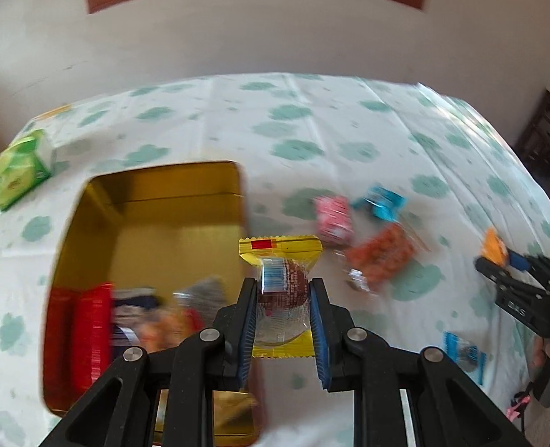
- Depth to the spot at pixel (x=371, y=138), please. No need to be exact. Spell it out.
- Three hundred sixty-seven millimetres
- How far is the spot at pixel (x=485, y=354) away from the spot at pixel (x=371, y=138)? No need to be exact. Spell it out.
- Three hundred forty-two millimetres
- Next: the spot at pixel (x=243, y=86) or the spot at pixel (x=290, y=233), which is closer to the camera?
- The spot at pixel (x=290, y=233)
- In terms of distance to the camera, which is greater: the spot at pixel (x=374, y=53) or the spot at pixel (x=236, y=212)?
- The spot at pixel (x=374, y=53)
- How far into the scene is the spot at pixel (x=100, y=99), counting from the camera? No need to be exact. Spell it out.
- Four hundred forty-four millimetres
